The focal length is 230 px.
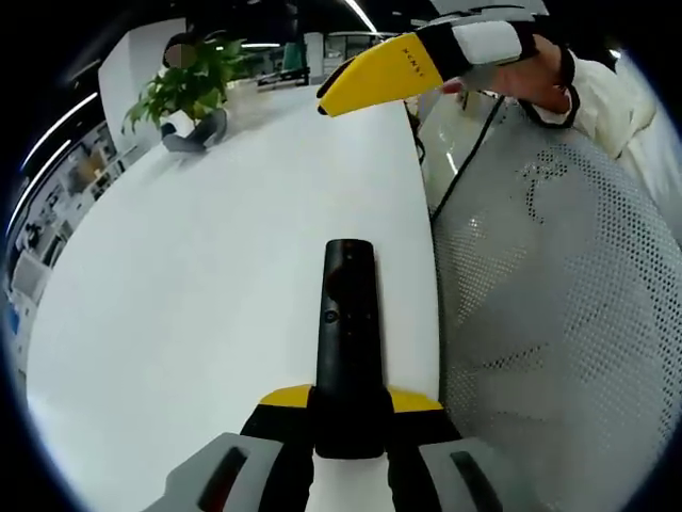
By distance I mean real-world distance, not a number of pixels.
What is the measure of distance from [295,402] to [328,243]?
0.102 m

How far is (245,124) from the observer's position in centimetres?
44.2

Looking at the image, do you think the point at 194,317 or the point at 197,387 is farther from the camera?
the point at 194,317

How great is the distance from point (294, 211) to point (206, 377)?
0.176 meters

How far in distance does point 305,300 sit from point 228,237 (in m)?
0.116

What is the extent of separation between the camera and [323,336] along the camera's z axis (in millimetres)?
121

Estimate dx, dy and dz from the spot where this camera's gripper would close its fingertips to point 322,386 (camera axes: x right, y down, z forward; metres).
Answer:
(-0.013, 0.008, -0.019)

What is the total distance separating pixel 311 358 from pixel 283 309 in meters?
0.042

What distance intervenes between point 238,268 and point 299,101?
770 mm

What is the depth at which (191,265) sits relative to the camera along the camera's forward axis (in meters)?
0.184

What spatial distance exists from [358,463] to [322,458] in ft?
0.068

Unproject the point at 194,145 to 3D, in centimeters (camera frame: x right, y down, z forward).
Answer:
(-33.5, -26.9, 33.5)

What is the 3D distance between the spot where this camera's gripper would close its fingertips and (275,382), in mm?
50

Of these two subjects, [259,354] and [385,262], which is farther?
[385,262]

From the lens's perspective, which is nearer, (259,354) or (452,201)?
(259,354)

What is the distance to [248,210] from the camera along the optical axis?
0.229 meters

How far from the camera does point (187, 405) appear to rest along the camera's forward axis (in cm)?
10.8

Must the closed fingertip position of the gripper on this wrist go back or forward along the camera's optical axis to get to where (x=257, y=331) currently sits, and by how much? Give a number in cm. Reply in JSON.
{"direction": "forward", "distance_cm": 2.3}

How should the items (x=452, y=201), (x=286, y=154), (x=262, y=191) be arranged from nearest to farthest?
(x=452, y=201) < (x=262, y=191) < (x=286, y=154)

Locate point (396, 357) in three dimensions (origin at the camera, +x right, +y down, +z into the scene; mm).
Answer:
(29, 55, 136)

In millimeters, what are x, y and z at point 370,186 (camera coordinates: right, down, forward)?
(21, -100, 249)

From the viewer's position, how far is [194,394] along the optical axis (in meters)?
0.114

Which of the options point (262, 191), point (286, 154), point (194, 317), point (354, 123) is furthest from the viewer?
point (354, 123)

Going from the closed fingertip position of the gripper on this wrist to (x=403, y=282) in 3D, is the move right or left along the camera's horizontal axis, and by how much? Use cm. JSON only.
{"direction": "right", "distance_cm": 4.2}

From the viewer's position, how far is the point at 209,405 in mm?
111

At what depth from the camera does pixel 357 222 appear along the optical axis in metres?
0.211

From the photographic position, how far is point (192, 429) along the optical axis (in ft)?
0.321
